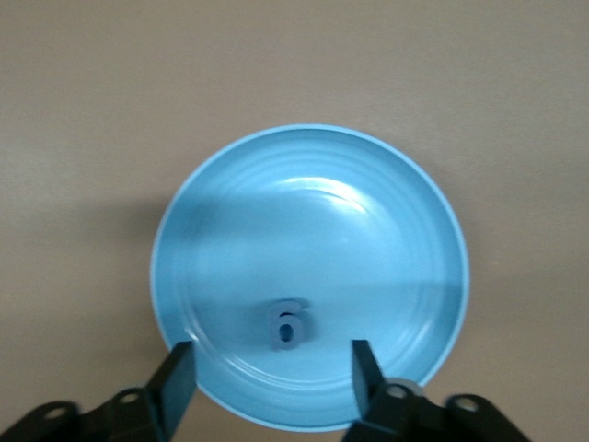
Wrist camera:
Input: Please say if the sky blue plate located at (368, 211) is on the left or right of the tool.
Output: Hmm, right.
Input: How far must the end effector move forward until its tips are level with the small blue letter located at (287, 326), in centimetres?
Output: Looks like 7.7 cm.
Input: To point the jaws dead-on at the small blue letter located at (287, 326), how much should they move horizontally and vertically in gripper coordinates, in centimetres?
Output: Shift 0.6 cm right and 2.0 cm down.
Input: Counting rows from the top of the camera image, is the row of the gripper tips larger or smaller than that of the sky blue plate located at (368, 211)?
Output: The row number is larger for the gripper tips.
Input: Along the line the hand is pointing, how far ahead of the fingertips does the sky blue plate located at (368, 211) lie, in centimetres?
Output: Roughly 7.5 cm ahead of the tips.
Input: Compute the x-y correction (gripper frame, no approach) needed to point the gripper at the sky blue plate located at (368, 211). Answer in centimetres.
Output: Shift 5.8 cm right and 5.9 cm up.
